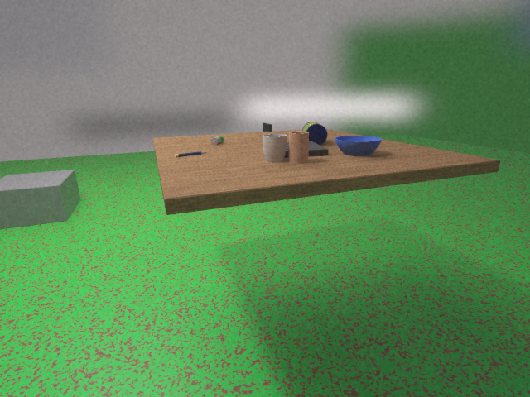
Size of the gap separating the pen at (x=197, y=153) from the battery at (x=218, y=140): 15.7 cm
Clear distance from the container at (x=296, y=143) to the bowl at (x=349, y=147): 10.7 cm
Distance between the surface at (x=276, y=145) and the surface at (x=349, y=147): 20.3 cm
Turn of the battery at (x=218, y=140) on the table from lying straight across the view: 72°
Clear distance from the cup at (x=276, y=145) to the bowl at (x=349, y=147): 15.0 cm
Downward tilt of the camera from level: 18°
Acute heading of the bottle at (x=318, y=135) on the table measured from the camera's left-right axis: 90°
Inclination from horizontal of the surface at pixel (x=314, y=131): 90°
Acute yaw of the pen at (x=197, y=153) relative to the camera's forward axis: 57°
